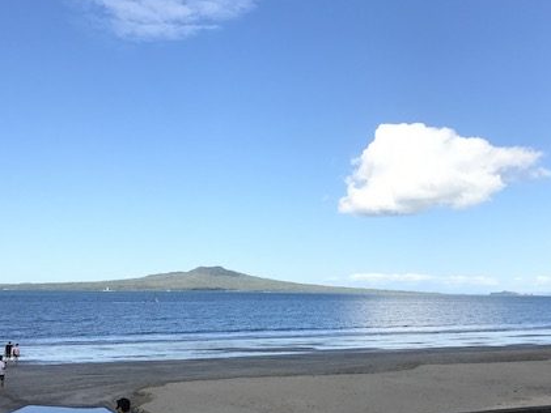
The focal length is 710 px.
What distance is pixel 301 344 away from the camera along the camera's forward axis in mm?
56711

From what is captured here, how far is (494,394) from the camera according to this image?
1027 inches

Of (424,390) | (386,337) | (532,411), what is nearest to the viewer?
(532,411)

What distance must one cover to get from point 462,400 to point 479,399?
0.82m

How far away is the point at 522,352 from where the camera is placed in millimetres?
48856

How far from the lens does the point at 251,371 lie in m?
35.0

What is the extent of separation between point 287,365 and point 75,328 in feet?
156

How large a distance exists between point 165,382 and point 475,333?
5323cm

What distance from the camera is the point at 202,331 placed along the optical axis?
77.3 metres

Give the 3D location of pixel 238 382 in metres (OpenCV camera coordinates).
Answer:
(-1.50, 7.21, 28.99)

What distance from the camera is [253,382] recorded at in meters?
28.8

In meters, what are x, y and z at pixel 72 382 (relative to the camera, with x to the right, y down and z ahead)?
(-8.70, 7.56, 30.35)

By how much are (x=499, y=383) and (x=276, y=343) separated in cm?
3098

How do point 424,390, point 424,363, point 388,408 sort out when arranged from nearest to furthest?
point 388,408 < point 424,390 < point 424,363

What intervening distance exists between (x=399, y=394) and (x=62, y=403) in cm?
1203

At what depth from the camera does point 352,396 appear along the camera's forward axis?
24867mm

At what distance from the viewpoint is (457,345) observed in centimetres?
5657

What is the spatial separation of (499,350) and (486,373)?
18230 mm

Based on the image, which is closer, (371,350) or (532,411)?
(532,411)

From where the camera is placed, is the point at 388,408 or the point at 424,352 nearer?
the point at 388,408

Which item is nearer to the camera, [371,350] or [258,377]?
[258,377]

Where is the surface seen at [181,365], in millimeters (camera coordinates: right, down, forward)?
(-5139, 8685, 38596)

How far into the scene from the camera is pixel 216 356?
146 feet
